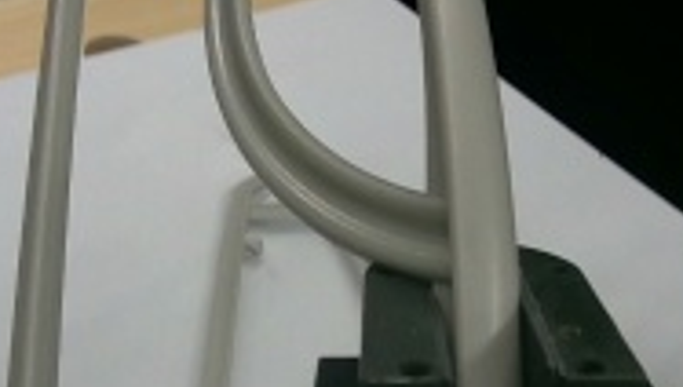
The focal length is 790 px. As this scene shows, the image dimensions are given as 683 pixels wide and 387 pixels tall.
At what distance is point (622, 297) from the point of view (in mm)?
491

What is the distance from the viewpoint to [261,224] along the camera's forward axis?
1.431 feet

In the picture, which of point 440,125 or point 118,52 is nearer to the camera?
point 440,125

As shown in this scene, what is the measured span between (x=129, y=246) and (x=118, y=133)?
0.281 feet

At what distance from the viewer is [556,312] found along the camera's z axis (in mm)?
86

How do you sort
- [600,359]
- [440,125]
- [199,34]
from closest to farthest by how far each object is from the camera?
[600,359]
[440,125]
[199,34]

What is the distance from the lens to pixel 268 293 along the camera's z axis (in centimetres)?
40.1

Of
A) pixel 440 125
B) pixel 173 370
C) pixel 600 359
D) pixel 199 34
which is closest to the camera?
pixel 600 359

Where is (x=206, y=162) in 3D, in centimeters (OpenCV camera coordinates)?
(-7.6, -1.7, 45.9)

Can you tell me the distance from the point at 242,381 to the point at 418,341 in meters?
0.288

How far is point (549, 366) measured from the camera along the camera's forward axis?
0.247 ft

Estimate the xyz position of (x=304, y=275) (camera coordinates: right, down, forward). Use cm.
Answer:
(-1.9, 4.4, 41.9)

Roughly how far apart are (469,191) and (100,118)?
0.395 meters

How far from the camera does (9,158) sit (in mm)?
413

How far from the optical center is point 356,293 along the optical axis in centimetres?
42.2

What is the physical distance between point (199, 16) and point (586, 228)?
31.9 cm

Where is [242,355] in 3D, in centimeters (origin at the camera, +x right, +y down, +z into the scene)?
(-4.5, 7.6, 36.8)

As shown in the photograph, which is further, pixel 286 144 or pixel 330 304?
pixel 330 304

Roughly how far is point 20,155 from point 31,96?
0.049m

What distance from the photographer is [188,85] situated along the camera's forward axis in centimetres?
50.7

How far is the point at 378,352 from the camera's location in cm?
8.1

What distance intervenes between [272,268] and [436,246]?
323 millimetres

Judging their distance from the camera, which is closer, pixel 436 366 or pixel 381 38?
pixel 436 366
